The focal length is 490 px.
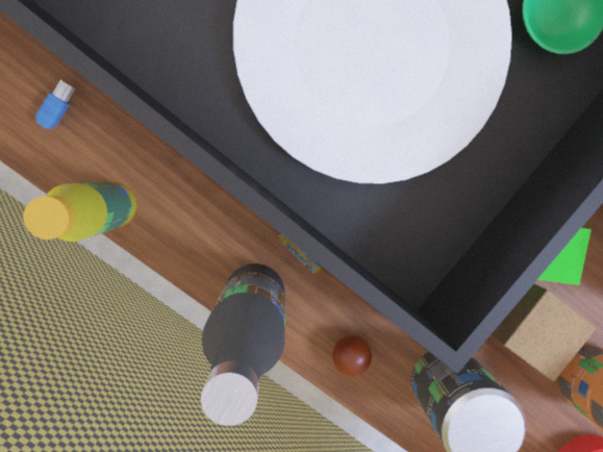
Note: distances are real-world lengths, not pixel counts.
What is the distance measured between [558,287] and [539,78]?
0.710ft

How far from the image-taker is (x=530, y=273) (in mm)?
378

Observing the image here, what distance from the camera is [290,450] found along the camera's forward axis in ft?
3.75

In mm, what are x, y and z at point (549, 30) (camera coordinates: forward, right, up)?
(467, 241, 190)

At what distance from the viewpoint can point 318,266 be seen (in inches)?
18.81

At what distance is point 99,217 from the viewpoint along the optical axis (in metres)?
0.39

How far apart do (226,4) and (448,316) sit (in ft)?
1.15

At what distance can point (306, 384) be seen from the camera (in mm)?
1447

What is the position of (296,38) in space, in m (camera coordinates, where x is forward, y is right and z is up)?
(0.458, -0.004, 0.174)

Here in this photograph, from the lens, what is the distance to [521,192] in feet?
1.57

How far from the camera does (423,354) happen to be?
50.8cm

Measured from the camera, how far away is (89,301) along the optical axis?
1.13 meters

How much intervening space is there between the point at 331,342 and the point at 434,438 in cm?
15.8
